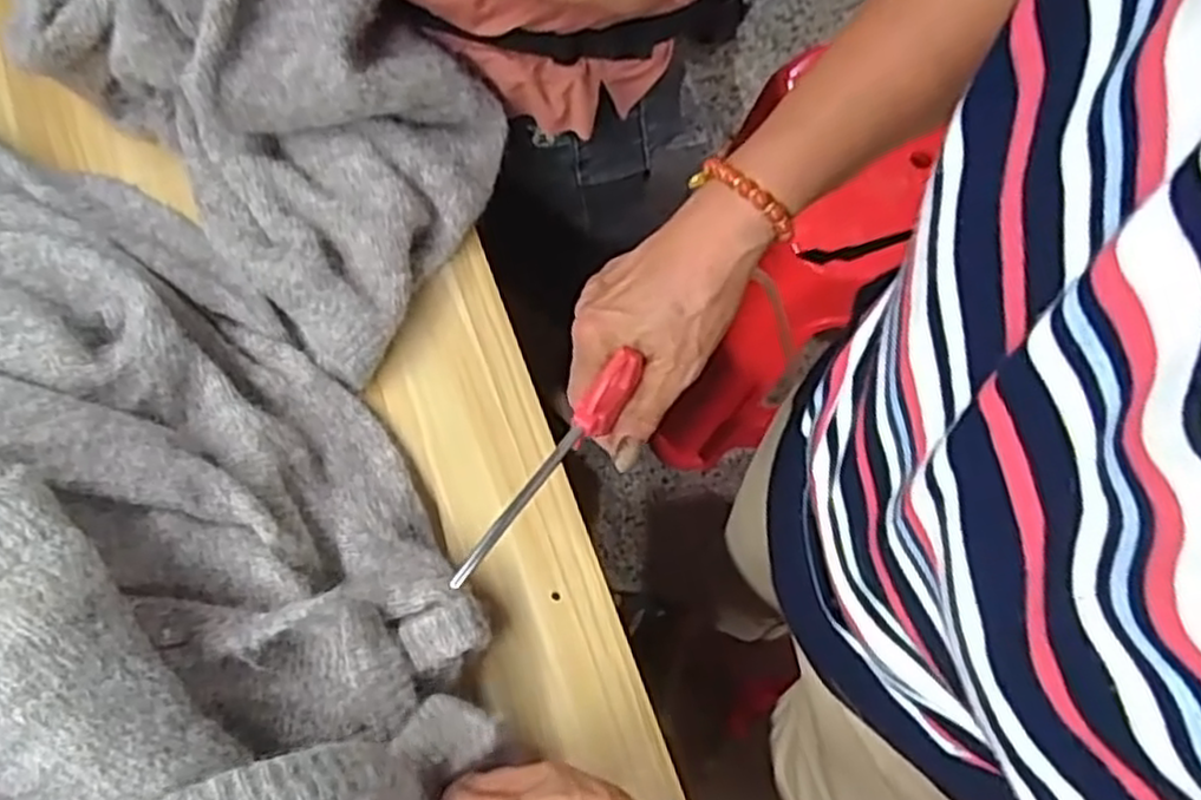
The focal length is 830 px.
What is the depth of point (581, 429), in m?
0.402
